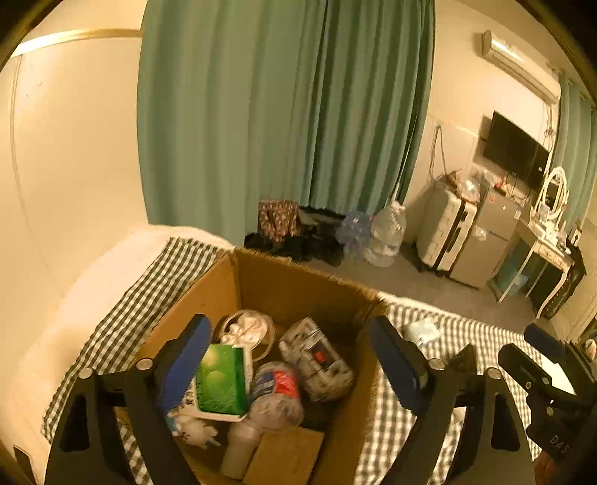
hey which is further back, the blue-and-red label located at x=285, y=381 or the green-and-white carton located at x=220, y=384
The blue-and-red label.
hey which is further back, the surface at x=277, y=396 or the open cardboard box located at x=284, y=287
The open cardboard box located at x=284, y=287.
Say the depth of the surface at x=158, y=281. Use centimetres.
Approximately 41.5 cm.
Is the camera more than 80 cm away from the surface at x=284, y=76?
Yes.
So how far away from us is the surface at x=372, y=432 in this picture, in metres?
Approximately 0.243 m.
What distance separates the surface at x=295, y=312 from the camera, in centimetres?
Approximately 33.4 cm.
